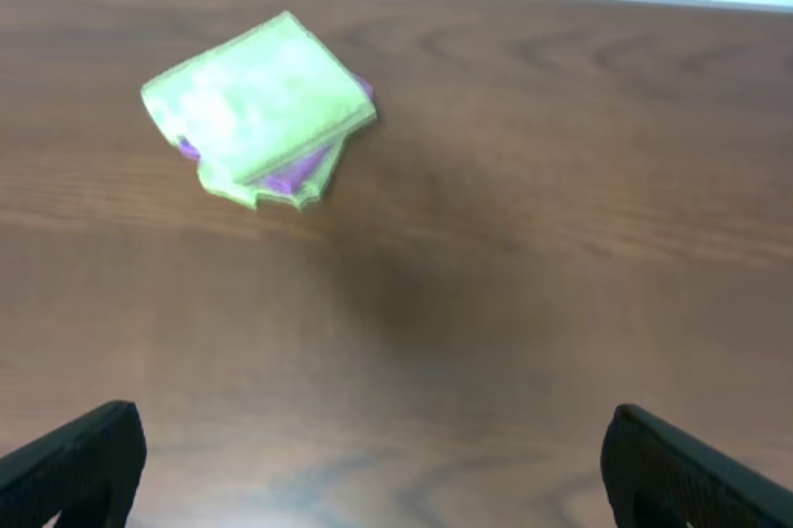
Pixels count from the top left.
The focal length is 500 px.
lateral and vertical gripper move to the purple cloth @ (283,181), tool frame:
left by 72 mm; down by 63 mm
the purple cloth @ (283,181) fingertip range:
353 mm
